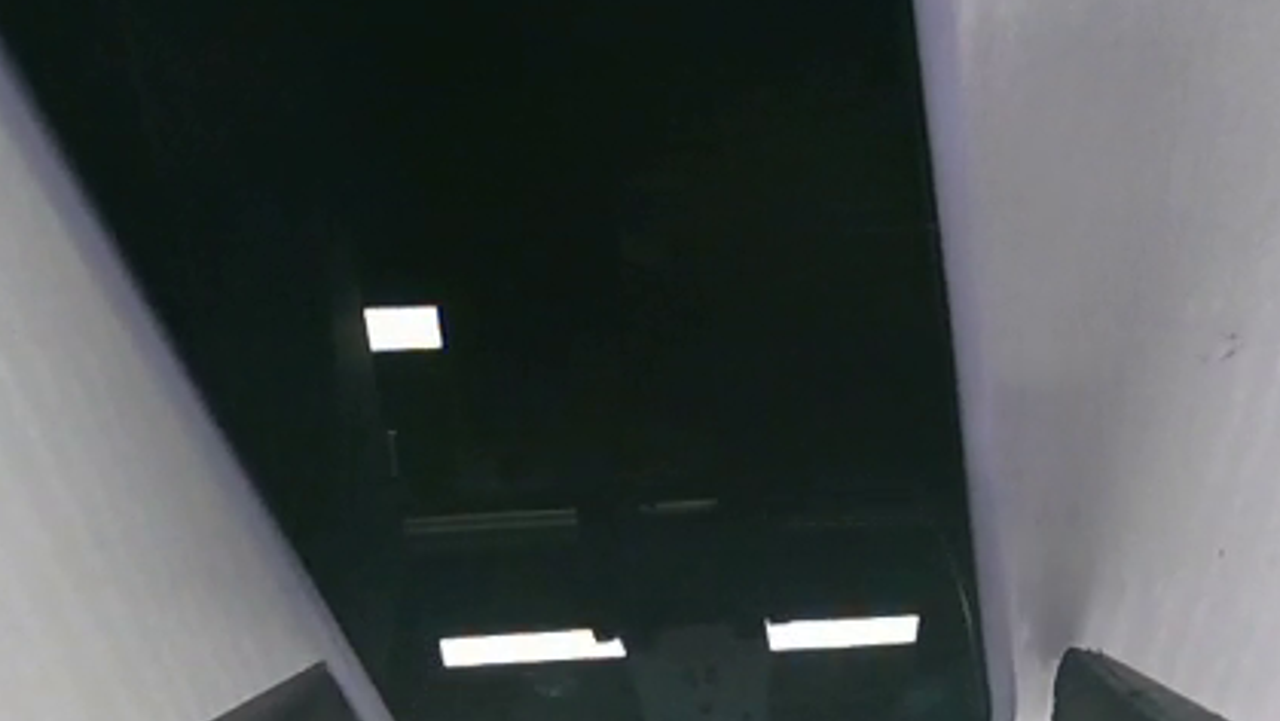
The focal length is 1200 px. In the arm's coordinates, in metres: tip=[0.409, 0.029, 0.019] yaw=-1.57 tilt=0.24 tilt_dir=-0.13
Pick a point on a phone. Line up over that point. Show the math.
Phone: pixel (490, 120)
Where the gripper would land: (710, 681)
Gap right in the picture ≈ -0.018 m
Gap up in the picture ≈ 0.073 m
Picture right, in the arm's axes = (cos(yaw), sin(yaw)) = (cos(-1.57), sin(-1.57)) = (0.001, -1.000)
Picture up, in the arm's axes = (-sin(yaw), cos(yaw)) = (1.000, 0.001)
Move = gap right × picture right + gap up × picture up = -0.018 × (0.001, -1.000) + 0.073 × (1.000, 0.001) = (0.073, 0.018) m
Goal = tip + move = (0.409, 0.029) + (0.073, 0.018) = (0.482, 0.047) m
Distance to move = √(0.073² + 0.018²) = 0.075 m
Lined up to begin with (within 0.02 m)? 0.075 ≥ 0.02, so no
